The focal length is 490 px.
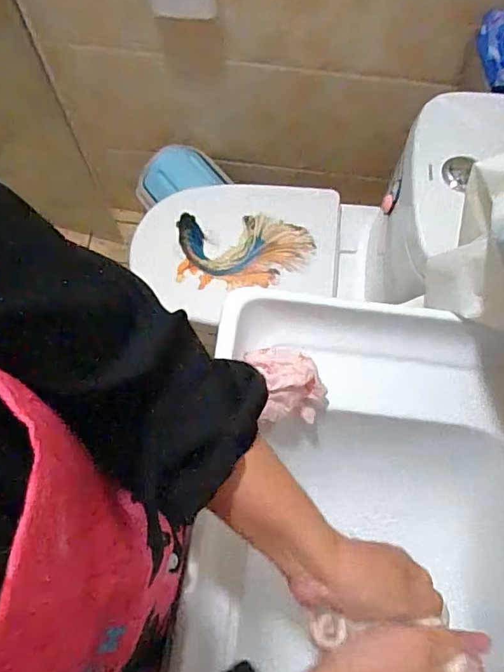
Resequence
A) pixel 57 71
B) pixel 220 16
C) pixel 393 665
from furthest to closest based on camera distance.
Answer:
pixel 57 71 → pixel 220 16 → pixel 393 665

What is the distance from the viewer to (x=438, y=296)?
565 millimetres

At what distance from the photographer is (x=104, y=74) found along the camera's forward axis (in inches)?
46.97

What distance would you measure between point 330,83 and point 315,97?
5.0 centimetres

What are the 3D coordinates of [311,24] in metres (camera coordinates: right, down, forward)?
(0.121, -0.632, 1.028)

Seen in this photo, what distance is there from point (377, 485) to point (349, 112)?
0.912 m

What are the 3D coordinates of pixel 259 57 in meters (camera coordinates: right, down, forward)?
(0.018, -0.605, 1.102)

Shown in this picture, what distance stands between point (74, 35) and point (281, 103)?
18.63 inches

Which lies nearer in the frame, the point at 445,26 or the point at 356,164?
the point at 445,26

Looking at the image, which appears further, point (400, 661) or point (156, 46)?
point (156, 46)

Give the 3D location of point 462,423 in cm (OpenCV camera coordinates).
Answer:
(24.7, 10.3, 56.4)

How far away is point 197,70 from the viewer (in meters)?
1.161

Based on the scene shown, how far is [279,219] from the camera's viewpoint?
1.043m

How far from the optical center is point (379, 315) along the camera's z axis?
57.0cm

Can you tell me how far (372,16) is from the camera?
0.996 metres

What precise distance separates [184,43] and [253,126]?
0.805 ft

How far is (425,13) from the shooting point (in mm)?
966

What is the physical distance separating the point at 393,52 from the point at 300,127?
0.275 metres

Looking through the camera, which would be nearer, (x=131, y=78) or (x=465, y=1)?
(x=465, y=1)

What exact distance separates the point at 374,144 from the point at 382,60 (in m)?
0.211

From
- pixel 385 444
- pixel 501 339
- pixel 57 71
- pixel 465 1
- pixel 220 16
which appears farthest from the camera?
pixel 57 71

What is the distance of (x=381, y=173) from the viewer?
4.271ft

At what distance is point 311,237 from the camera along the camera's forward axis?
3.337 ft
